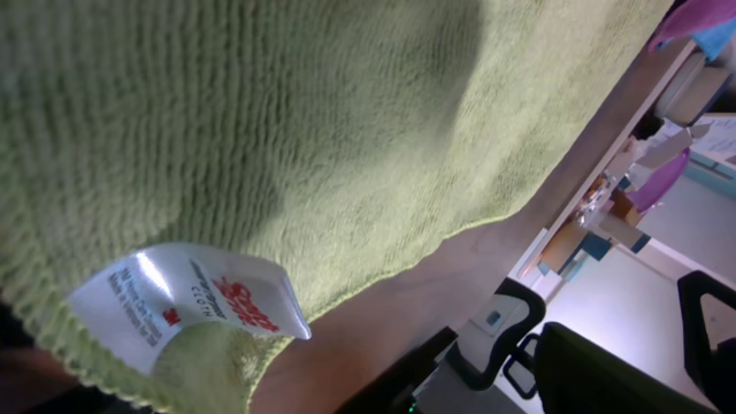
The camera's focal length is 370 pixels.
**Depth difference? the surface at (649, 230) vs. the cloth at pixel (289, 128).
1) 567 cm 2) 270 cm 3) 61 cm 4) 129 cm**
2)

**Depth difference? the surface at (416, 173) vs. the surface at (215, 344).
1) 7 cm 2) 4 cm**
2)

**Depth difference? the surface at (641, 292) vs. the surface at (208, 258).
1) 88 cm 2) 279 cm 3) 157 cm**
2)

**Depth difference? the surface at (599, 316) vs. the surface at (437, 73).
1) 99 cm 2) 274 cm 3) 455 cm 4) 165 cm**
2)

**how far is the surface at (599, 316) from the cloth at pixel (289, 128) in real life
1) 931 cm 2) 1540 cm 3) 340 cm 4) 562 cm**
3)

